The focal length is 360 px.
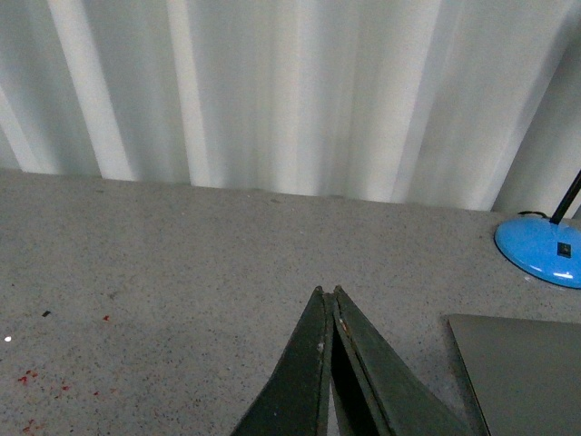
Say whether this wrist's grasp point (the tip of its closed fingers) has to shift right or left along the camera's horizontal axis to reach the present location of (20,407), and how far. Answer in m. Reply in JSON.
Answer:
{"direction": "left", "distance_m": 0.229}

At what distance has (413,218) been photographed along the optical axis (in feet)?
1.848

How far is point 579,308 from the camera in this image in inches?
16.84

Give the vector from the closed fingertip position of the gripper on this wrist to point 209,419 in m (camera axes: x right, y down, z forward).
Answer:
(-0.075, 0.138, 0.191)

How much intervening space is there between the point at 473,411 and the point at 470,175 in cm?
37.6

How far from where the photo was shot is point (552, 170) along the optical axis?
562 mm

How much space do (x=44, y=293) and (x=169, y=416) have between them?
0.216m

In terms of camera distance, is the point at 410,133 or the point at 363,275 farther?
the point at 410,133

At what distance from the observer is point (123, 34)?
0.492m

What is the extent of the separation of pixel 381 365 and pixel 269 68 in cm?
49.1

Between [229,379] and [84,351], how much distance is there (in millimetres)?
142

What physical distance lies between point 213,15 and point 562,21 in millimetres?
426

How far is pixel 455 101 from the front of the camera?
1.733 ft

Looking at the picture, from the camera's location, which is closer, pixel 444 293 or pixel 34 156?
pixel 444 293

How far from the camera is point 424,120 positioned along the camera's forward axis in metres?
0.517

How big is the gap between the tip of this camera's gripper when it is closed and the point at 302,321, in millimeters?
20

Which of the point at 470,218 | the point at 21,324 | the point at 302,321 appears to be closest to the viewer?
the point at 302,321

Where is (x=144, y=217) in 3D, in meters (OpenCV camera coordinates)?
(-0.211, -0.009, 0.524)

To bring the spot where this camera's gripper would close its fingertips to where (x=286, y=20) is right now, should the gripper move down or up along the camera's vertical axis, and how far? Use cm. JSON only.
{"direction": "up", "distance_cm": 27.6}

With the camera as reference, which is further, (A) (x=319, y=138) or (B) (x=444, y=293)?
(A) (x=319, y=138)

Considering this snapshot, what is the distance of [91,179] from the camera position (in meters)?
0.609

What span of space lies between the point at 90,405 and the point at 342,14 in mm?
501

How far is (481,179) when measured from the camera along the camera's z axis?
0.563 m

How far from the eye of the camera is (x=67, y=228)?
0.495 meters

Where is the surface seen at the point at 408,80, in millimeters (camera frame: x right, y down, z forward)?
(157, -189, 476)

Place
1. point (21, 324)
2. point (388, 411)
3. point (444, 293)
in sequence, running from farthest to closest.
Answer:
point (444, 293), point (21, 324), point (388, 411)

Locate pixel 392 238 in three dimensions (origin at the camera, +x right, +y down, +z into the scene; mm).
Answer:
(146, 21, 516)
